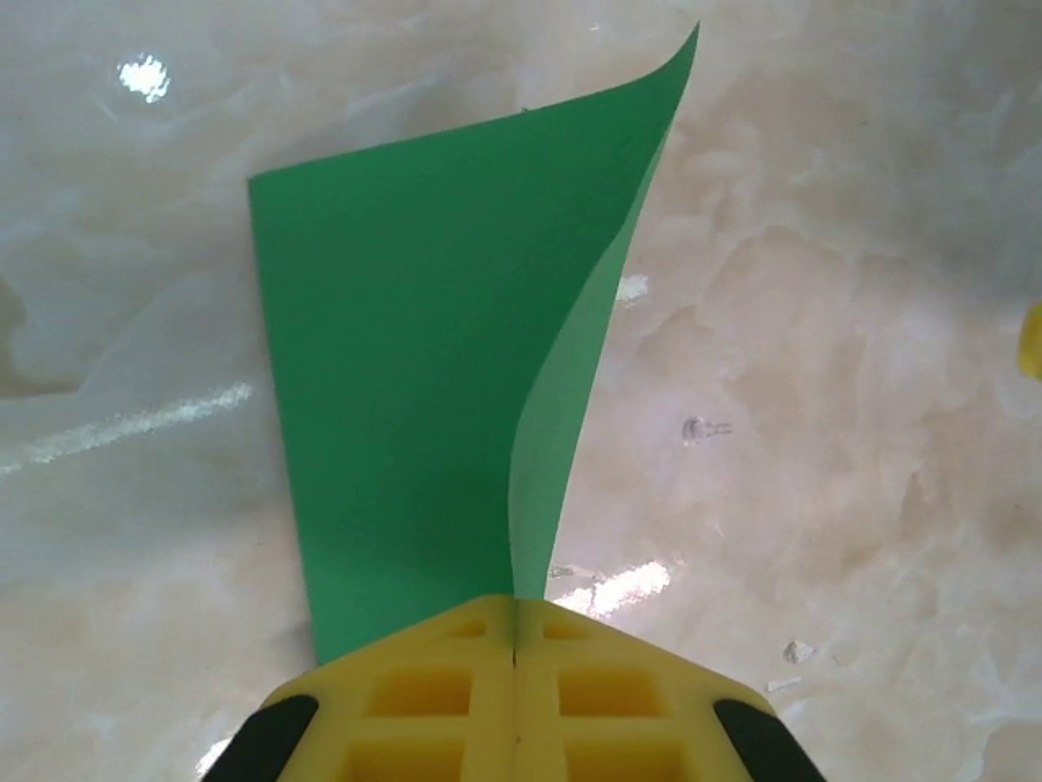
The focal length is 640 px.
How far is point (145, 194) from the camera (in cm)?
12.3
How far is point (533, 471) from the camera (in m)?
0.150
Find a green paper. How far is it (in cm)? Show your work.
Pixel: (440, 269)
Edges: (472, 125), (543, 584)
Apparent span = √((543 - 472)² + (584 - 125)²) = 464 px
Actual span ≈ 10.6 cm
Depth = focal length · actual span / apparent span = 640 · 10.6 / 464 = 14.6 cm
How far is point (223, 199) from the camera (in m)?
0.127
